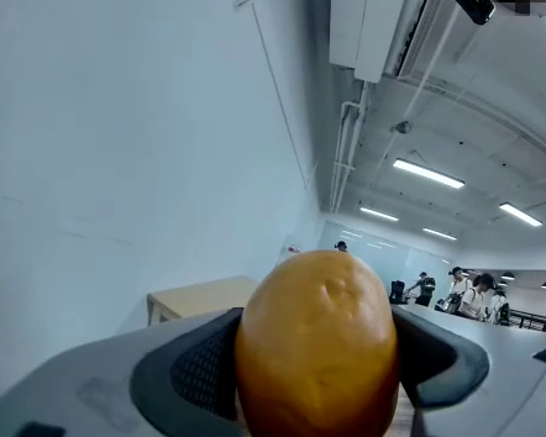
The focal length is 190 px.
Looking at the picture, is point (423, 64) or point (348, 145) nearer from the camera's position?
point (423, 64)

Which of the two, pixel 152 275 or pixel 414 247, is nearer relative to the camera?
pixel 152 275

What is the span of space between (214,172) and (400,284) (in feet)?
17.452

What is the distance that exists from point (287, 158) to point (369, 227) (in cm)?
440.2

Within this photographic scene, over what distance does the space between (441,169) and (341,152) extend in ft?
7.404

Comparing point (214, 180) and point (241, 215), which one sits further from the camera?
point (241, 215)

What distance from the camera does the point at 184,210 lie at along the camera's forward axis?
0.790 m

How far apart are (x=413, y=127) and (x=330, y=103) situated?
1381 millimetres

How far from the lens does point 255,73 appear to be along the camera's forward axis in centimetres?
84.1

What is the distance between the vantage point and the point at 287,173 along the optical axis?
1855mm

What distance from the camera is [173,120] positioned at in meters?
0.583

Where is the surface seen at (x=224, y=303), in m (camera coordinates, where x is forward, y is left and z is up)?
(0.907, 0.256, -0.423)

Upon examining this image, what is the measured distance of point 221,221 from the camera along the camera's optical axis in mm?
1091

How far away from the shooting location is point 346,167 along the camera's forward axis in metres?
2.697

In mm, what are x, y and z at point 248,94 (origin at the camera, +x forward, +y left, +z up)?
(881, 148, 642)

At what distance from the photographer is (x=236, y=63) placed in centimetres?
70.4

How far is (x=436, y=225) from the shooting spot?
422.4 centimetres

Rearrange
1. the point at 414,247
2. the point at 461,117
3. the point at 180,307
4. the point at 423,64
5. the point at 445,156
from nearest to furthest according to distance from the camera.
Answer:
1. the point at 180,307
2. the point at 423,64
3. the point at 461,117
4. the point at 445,156
5. the point at 414,247

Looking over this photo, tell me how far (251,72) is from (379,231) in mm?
5395

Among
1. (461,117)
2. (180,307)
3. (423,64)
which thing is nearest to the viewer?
(180,307)

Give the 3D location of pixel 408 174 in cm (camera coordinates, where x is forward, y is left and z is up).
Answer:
(339.5, -297.6, 100.8)

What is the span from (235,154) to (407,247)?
562.3 cm

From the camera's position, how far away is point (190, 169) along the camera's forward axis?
0.748 meters
